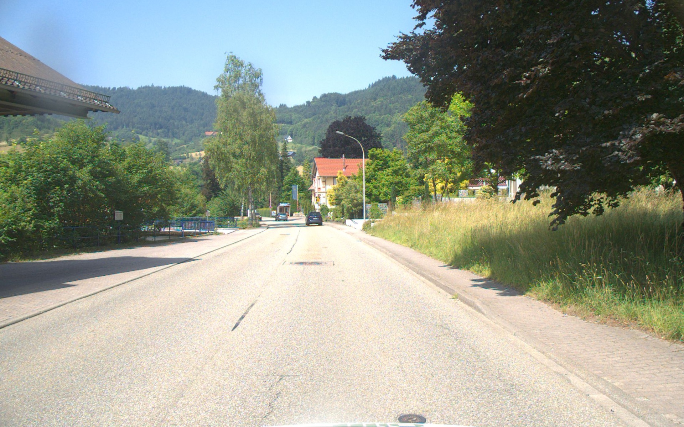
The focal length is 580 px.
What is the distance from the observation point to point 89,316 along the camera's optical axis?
9141mm

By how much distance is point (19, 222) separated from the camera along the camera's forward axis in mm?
23864

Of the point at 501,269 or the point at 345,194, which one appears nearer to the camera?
the point at 501,269

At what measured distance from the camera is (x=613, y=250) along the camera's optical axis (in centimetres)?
944

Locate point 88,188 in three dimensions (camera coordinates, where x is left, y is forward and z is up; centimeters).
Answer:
(1258, 2793, 101)

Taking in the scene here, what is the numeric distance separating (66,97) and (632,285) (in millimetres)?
14092

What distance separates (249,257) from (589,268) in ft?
44.2

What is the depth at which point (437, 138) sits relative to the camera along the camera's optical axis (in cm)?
3885

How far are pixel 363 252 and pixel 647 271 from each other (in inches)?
535

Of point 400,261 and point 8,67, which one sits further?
point 400,261

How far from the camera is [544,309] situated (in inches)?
336

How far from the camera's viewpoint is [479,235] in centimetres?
1380

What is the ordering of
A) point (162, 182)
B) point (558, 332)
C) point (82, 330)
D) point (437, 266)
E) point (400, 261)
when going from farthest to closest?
point (162, 182) → point (400, 261) → point (437, 266) → point (82, 330) → point (558, 332)

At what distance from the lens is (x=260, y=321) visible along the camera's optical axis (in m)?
7.95

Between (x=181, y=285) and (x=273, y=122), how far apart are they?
59815mm

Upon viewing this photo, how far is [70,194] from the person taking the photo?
28.2 meters

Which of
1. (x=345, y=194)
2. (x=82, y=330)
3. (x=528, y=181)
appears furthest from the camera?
(x=345, y=194)

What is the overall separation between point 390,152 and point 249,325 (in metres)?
69.6

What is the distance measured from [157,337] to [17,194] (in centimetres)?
2210

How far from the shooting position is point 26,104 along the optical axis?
47.5 ft

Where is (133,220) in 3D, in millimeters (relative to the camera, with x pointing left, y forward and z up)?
(12564, 33708, -610)

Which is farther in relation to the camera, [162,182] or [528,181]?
[162,182]

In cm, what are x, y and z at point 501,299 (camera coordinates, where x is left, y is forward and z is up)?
(-248, 926, -137)
